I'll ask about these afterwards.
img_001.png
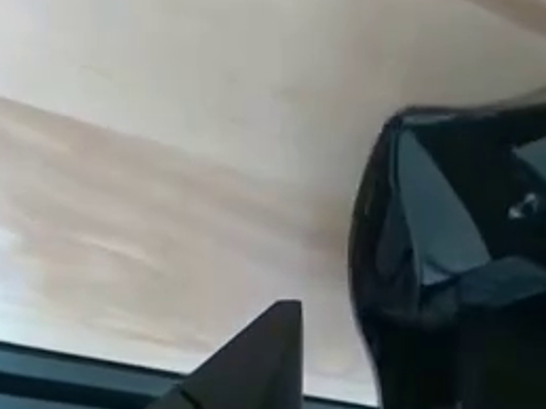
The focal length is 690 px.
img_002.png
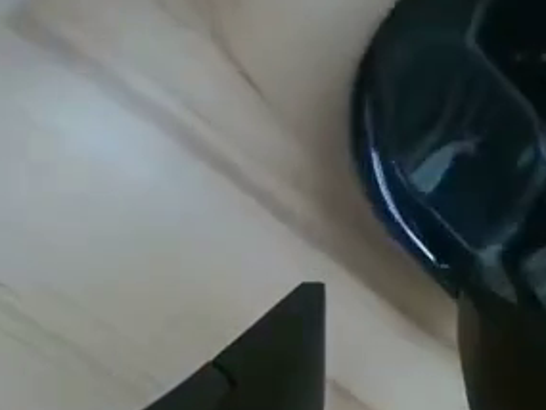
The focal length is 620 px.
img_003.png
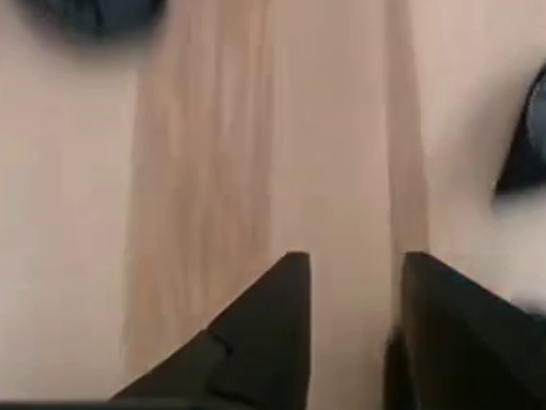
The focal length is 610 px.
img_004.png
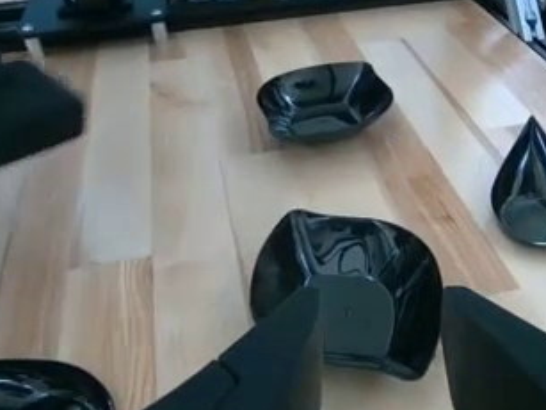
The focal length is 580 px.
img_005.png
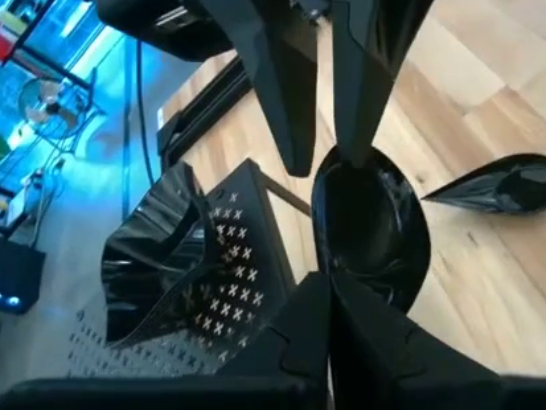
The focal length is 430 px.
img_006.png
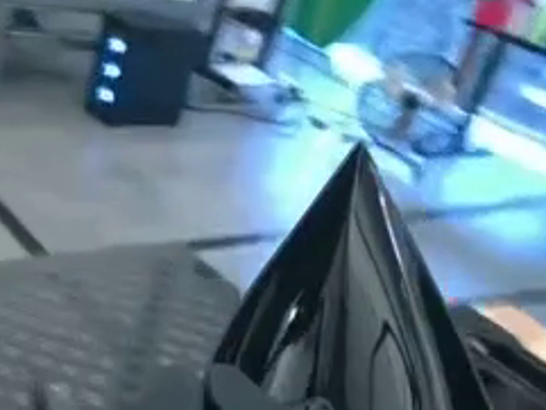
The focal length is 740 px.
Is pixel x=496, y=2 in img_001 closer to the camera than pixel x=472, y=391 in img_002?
No.
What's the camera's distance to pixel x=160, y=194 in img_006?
297.2cm.
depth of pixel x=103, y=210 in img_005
303.6cm.
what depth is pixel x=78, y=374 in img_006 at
25.7cm.
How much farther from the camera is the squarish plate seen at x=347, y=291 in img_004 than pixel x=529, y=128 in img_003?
3.5cm.
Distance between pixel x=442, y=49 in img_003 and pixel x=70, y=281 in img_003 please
15.9cm.
